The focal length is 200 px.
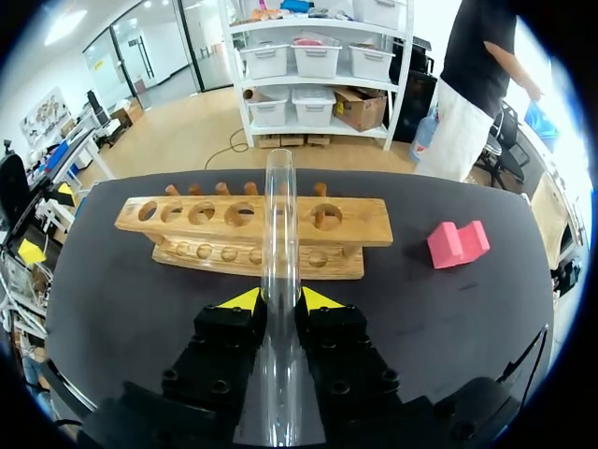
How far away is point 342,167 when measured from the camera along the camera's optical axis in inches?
53.08

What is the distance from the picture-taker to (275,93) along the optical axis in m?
1.309

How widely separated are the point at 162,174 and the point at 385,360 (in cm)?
41.9

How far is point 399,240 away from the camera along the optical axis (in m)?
0.204

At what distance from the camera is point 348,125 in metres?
1.363

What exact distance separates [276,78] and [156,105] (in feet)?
10.695

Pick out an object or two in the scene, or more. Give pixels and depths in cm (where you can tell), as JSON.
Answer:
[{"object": "clear glass test tube", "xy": [278, 220]}, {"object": "pink block", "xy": [458, 243]}, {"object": "wooden rack", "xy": [253, 225], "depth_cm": 12.8}]

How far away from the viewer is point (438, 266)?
0.173m

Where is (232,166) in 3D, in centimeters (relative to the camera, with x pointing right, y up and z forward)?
(-42.3, 40.0, 146.1)

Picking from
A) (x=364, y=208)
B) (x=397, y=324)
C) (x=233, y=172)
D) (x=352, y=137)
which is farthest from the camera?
(x=352, y=137)

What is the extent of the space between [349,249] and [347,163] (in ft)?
4.402

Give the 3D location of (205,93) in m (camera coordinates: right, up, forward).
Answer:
(-1.345, 2.053, 2.584)

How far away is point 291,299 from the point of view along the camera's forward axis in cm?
9.4

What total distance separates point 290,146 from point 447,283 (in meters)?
1.509

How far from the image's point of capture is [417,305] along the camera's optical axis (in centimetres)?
16.0

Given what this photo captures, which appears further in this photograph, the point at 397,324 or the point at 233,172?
the point at 233,172

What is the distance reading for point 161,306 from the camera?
0.176m

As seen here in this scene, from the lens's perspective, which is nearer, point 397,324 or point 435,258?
point 397,324
